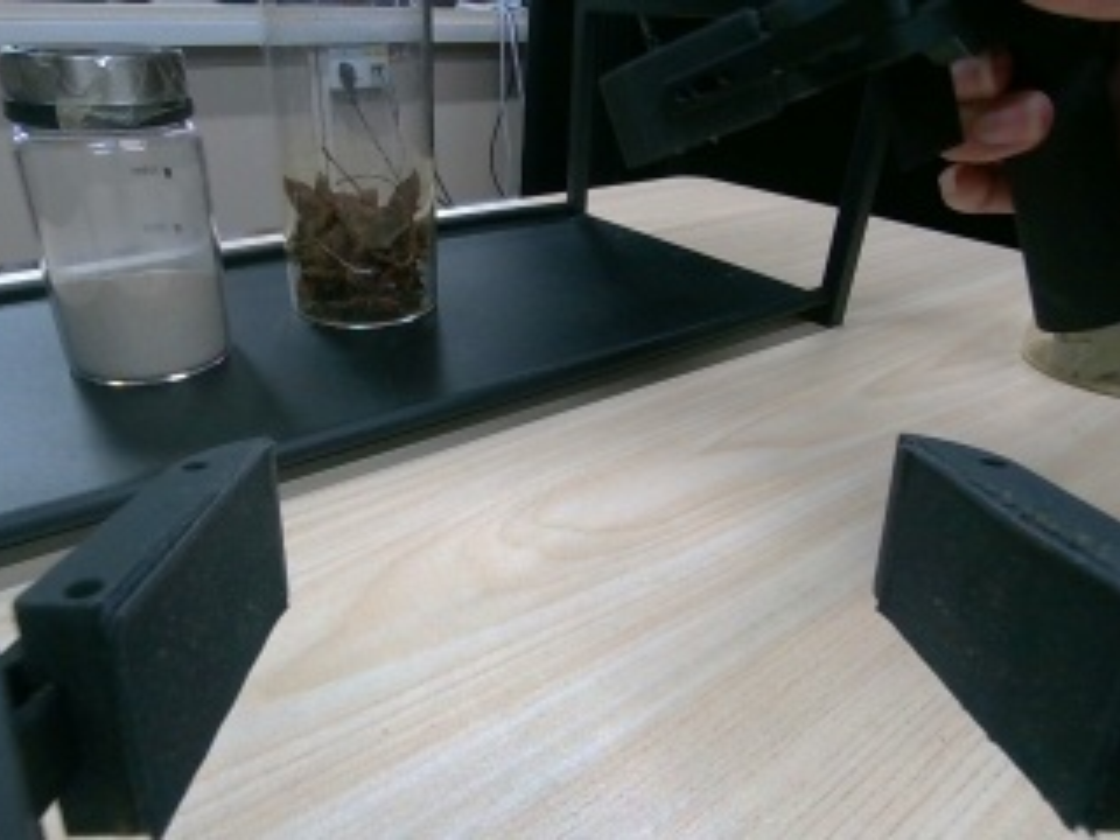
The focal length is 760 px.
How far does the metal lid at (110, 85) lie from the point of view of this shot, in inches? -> 8.8 inches
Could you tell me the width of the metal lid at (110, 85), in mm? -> 21 millimeters
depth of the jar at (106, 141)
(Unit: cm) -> 22.9 centimeters
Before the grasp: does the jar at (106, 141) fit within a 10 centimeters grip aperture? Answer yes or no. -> yes
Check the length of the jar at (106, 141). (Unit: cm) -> 10.4 centimeters
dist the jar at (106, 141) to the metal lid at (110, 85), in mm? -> 16 millimeters
